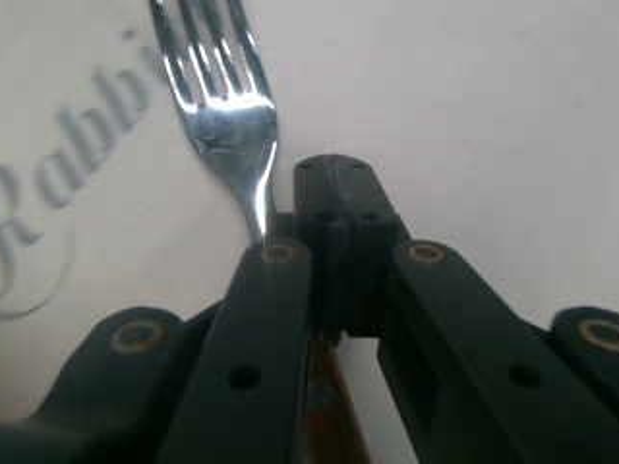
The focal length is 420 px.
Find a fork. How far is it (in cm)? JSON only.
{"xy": [223, 103], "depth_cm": 11.2}
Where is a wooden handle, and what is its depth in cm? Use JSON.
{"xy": [331, 428], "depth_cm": 9.5}
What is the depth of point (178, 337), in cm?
6.1
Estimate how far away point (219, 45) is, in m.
0.113
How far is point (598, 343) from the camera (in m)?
0.059
